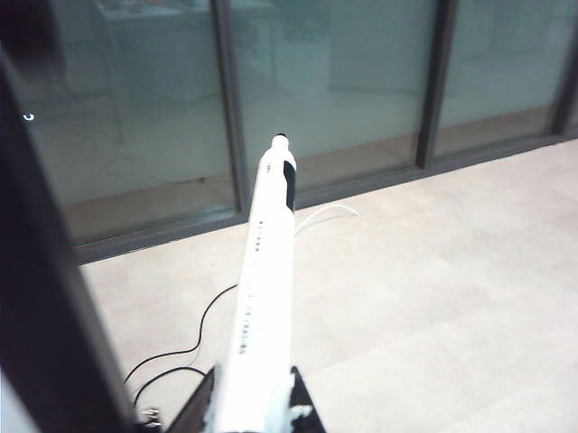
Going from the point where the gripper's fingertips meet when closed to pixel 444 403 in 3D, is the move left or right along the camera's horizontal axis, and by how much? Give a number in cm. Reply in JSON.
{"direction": "right", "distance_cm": 42.6}

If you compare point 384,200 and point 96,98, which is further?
point 384,200

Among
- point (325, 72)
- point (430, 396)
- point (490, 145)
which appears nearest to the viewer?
point (430, 396)

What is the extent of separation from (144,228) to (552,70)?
2163mm

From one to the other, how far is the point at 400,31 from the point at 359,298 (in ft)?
3.552

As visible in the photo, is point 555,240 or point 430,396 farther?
point 555,240

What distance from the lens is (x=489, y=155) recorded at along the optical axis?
7.379 ft

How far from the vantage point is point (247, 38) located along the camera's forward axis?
57.23 inches

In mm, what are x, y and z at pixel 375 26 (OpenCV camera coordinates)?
(318, -742, 1622)

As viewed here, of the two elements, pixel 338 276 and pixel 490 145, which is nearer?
pixel 338 276

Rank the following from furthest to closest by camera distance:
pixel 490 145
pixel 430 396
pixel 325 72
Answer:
pixel 490 145 → pixel 325 72 → pixel 430 396

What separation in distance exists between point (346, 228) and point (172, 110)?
861 millimetres

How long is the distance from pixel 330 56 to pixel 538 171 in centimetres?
136.0

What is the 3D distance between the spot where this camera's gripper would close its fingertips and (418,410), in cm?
120.0

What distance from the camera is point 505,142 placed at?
228.3cm

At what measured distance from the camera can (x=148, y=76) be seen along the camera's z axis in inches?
55.17

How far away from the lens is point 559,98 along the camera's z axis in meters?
2.271

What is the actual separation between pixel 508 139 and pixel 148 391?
2160 mm

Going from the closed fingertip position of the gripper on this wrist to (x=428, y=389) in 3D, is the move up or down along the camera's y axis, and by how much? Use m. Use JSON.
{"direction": "down", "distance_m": 0.462}

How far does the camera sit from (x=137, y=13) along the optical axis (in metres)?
1.291

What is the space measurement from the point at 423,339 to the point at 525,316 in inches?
14.67

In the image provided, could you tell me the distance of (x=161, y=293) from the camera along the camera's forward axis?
1.502 m

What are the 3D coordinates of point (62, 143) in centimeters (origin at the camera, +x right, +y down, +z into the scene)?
(-79.0, -24.4, 141.0)

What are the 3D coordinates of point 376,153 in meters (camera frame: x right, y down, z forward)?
(0.393, -0.295, 1.969)

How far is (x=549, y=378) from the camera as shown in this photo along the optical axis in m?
1.192

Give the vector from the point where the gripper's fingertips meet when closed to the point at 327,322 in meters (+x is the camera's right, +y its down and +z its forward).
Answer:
(0.120, 0.323, 1.283)

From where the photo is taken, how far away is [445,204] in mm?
1956
